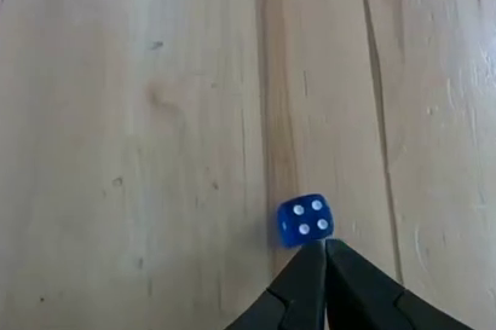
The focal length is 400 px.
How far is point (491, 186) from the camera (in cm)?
15.1
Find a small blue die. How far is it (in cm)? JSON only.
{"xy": [305, 220], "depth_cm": 12.0}
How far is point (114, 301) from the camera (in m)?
0.112
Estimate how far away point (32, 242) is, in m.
0.110
